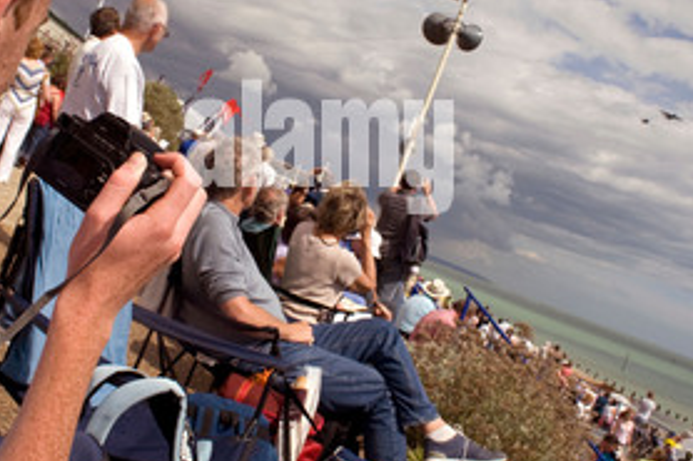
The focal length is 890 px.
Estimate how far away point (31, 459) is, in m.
0.621
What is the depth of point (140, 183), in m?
0.723
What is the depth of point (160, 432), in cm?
99.8
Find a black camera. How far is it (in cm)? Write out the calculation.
Pixel: (98, 160)
Opposite edges: (41, 153), (168, 180)
Size in the image = √((168 − 41)² + (180 − 153)²) = 130 px
Real size ≈ 12.2 cm
Distance = focal length × real size ÷ size in the image = 890 × 12.2 ÷ 130 = 83.5 cm
